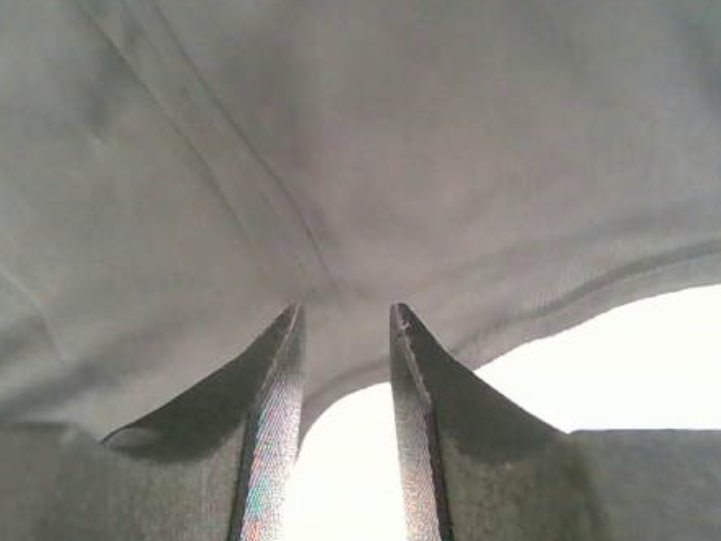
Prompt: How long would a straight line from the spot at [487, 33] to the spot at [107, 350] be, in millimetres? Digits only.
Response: 168

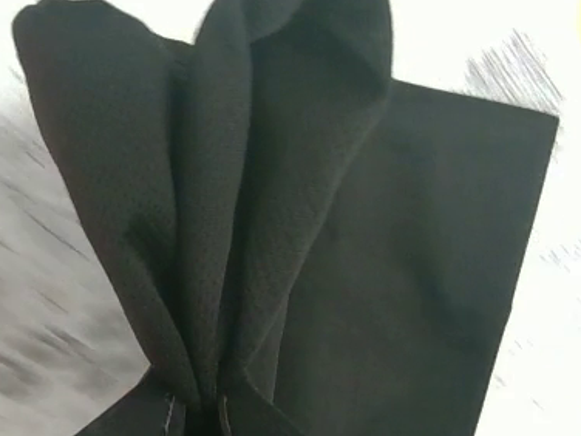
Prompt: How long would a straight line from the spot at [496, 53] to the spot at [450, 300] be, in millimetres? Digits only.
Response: 105

